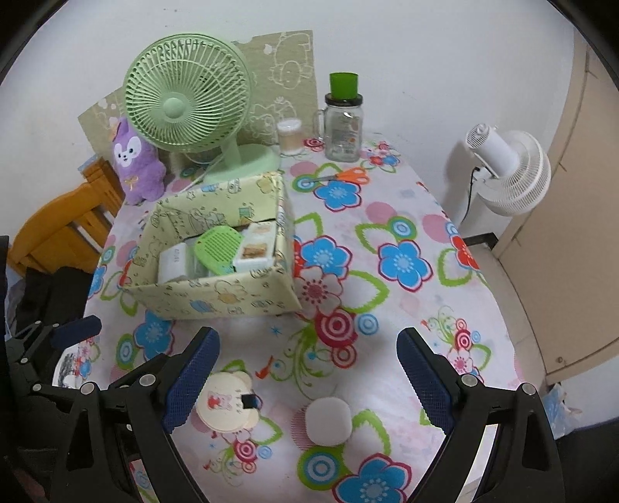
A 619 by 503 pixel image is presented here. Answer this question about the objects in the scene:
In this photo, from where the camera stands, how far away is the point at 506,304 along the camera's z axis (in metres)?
0.960

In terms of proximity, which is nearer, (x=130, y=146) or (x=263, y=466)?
(x=263, y=466)

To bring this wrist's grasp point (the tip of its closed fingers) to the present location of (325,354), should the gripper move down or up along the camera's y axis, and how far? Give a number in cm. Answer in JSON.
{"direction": "down", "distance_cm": 6.6}

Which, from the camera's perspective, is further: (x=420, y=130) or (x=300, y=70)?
(x=420, y=130)

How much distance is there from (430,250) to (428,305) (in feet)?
0.300

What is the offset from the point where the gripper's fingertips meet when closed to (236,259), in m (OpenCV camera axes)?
(-0.077, -0.043, 0.119)

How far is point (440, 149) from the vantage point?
24.17 inches

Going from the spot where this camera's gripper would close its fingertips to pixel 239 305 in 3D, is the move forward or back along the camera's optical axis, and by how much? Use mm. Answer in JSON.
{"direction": "forward", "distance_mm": 122}

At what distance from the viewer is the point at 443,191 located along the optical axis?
30.25 inches

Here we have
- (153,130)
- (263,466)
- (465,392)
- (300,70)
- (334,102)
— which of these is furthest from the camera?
(300,70)

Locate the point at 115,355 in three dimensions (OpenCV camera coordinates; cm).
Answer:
(-30.6, 14.3, 26.6)

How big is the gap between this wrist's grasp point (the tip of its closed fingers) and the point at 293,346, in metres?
0.151

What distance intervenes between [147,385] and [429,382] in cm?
10.5

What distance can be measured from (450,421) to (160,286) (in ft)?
0.838

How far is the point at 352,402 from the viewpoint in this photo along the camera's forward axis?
0.225 metres

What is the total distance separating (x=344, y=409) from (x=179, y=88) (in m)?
0.435

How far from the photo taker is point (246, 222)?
34.8 centimetres

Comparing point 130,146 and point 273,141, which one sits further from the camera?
point 273,141

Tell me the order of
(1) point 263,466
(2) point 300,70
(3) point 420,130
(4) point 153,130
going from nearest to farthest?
(1) point 263,466 → (4) point 153,130 → (2) point 300,70 → (3) point 420,130

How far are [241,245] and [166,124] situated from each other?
227 millimetres

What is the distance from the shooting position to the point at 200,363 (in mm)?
89

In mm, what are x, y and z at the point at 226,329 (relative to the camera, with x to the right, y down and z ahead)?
(-104, 83, 285)

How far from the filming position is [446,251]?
0.321 m

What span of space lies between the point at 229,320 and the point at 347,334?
0.491 feet

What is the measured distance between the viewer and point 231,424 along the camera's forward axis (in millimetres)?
209

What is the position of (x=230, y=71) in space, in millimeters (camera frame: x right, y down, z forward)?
(-101, -255, 225)

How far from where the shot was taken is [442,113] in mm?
509
